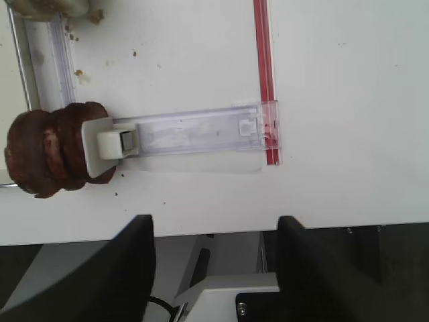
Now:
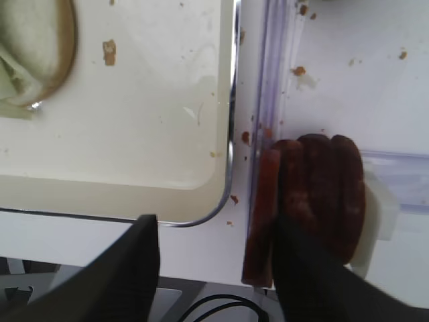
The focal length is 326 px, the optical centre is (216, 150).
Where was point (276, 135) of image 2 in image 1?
hidden
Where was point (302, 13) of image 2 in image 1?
[71, 38]
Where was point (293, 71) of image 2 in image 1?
[75, 73]
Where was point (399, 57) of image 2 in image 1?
[133, 55]
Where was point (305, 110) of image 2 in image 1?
[90, 97]
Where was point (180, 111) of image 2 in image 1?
[13, 110]
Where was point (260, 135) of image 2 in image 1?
hidden
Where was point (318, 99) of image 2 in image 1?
[95, 88]
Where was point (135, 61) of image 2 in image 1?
out of view
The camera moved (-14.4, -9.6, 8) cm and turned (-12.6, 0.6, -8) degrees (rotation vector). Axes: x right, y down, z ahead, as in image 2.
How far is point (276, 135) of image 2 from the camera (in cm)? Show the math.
Same point in image 1: hidden, so can't triangulate
Depth by eye ≈ 18.2 cm
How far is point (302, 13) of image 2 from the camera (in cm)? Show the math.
Same point in image 1: (71, 38)
Lens distortion: small
Corrected for the turn = (71, 38) rotated by (12.6, -0.6, 8) degrees = (74, -74)
Parallax in x = 74 − 302 = -228 px
Pixels from centre = 74 − 216 = -142 px
Depth = (focal length × move right − pixels from centre × move ahead) ÷ parallax = (326 × (-14.4) − (-142) × 8) ÷ (-228) = (-4694.4 − (-1136)) ÷ (-228) = -3558.4 ÷ (-228) = 15.6 cm
